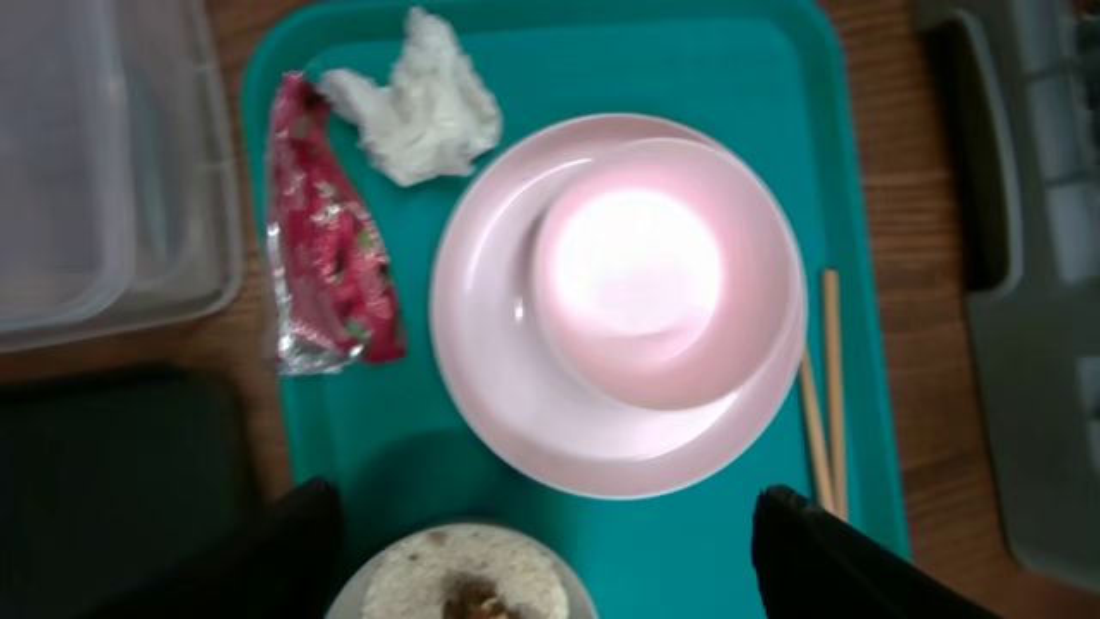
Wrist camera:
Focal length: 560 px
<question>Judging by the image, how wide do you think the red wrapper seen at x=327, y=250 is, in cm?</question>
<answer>Approx. 4.2 centimetres</answer>
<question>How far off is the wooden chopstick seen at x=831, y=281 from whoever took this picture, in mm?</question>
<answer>Approx. 303 millimetres</answer>
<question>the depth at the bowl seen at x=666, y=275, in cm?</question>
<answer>Approx. 28.8 centimetres</answer>
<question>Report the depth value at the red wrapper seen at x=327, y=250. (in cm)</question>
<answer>Approx. 25.0 centimetres</answer>
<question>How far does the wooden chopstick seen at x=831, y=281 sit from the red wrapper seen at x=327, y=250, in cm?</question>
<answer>Approx. 25.9 centimetres</answer>
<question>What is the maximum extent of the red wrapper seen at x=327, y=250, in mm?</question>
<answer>Approx. 129 millimetres</answer>
